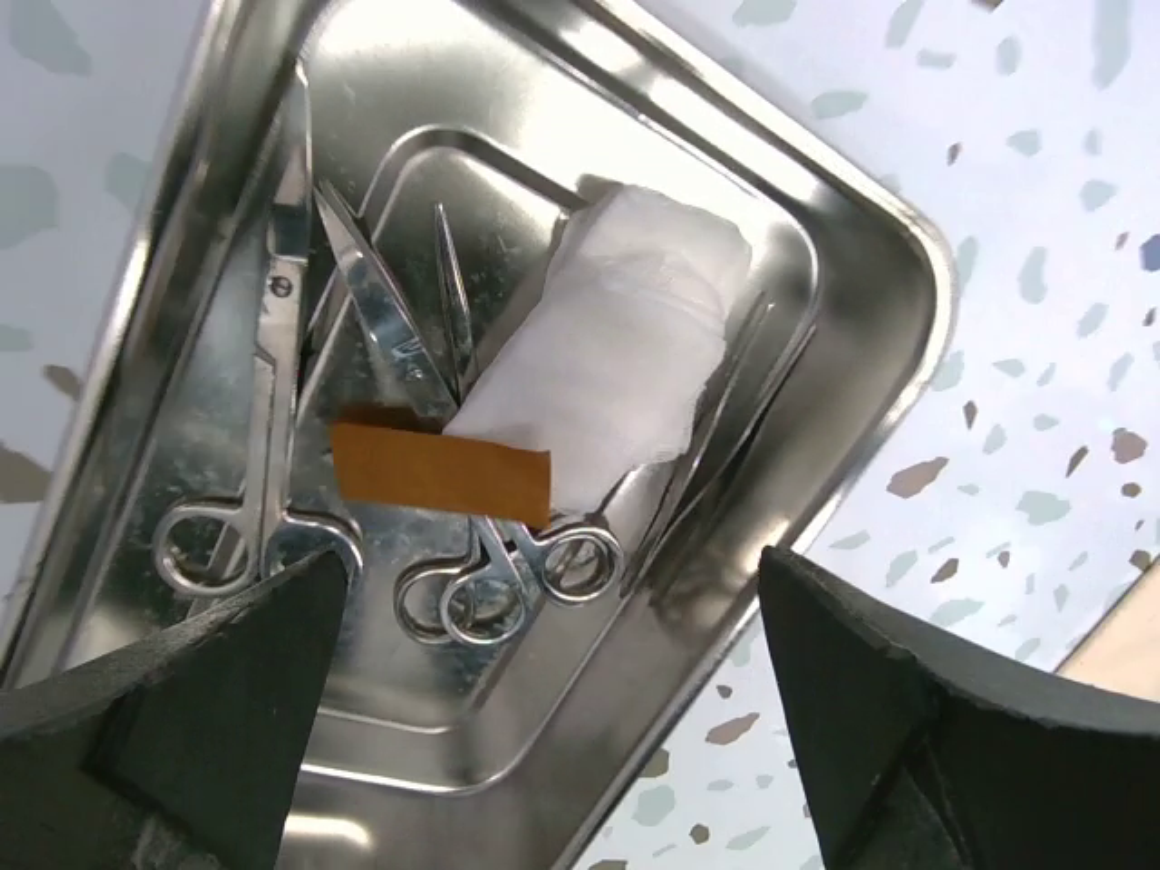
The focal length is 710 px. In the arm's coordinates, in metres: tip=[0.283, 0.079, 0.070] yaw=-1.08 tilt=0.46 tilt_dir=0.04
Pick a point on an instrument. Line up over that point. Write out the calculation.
Instrument: at (260, 515)
Spot straight below the gripper: (527, 476)
Error right in the image ≈ -0.071 m
Error up in the image ≈ -0.013 m
Image right, in the arm's axes = (cos(yaw), sin(yaw)) = (cos(-1.08), sin(-1.08)) = (0.471, -0.882)
Image up, in the arm's axes = (-sin(yaw), cos(yaw)) = (0.882, 0.471)
Move = error right × image right + error up × image up = -0.071 × (0.471, -0.882) + (-0.013) × (0.882, 0.471) = (-0.045, 0.056) m
New position = tip + move = (0.283, 0.079) + (-0.045, 0.056) = (0.238, 0.135) m
Length of the move = √((-0.045)² + 0.056²) = 0.072 m
Lined up already (within 0.02 m)? 0.072 ≥ 0.02, so no
